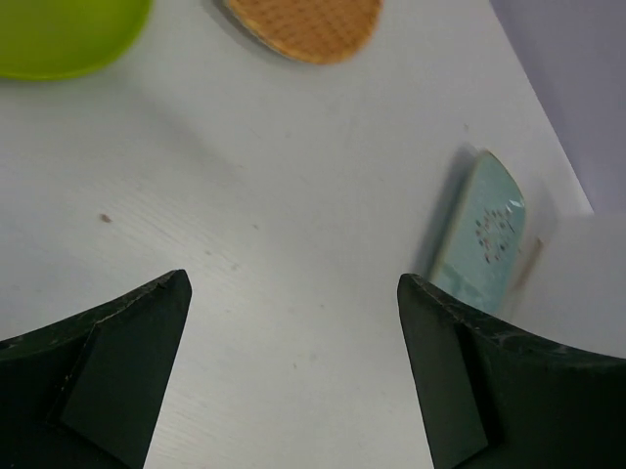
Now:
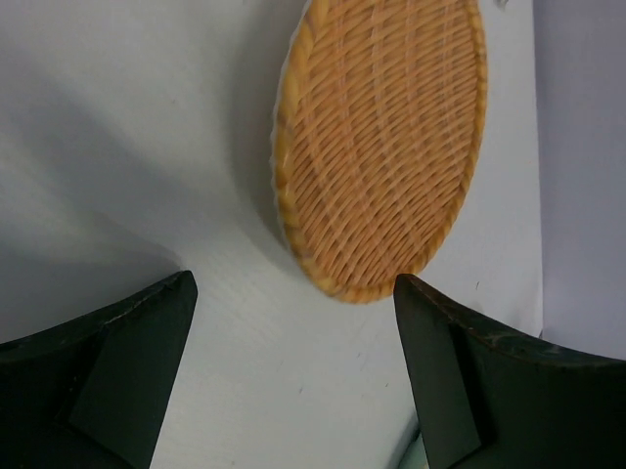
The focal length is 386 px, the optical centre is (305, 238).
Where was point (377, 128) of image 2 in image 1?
out of view
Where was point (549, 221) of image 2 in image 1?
[546, 96]
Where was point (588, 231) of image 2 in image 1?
[583, 88]
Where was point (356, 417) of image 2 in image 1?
[353, 192]
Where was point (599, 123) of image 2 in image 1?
out of view
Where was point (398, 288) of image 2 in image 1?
on the gripper
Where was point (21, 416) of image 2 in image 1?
on the gripper
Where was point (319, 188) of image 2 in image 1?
out of view
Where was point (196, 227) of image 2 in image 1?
out of view
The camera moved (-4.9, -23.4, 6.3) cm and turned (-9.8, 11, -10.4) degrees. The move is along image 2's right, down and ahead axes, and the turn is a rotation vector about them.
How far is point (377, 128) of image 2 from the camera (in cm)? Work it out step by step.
Same point in image 1: out of view, so can't triangulate
Depth ≈ 19.2 cm
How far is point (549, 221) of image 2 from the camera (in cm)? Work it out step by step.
Same point in image 1: (546, 96)
Lens distortion: small
Without the rotation = (546, 96) rotated by (9.8, -11, 10.4) degrees = (491, 74)
Shift in y = 74 - 221 = -147 px
Pixels from centre = 74 - 238 = -164 px
Depth = (focal length * move down - pixels from centre * move ahead) / shift = (386 * (-23.4) - (-164) * 6.3) / (-147) = (-9032.4 - (-1033.2)) / (-147) = -7999.2 / (-147) = 54.4 cm
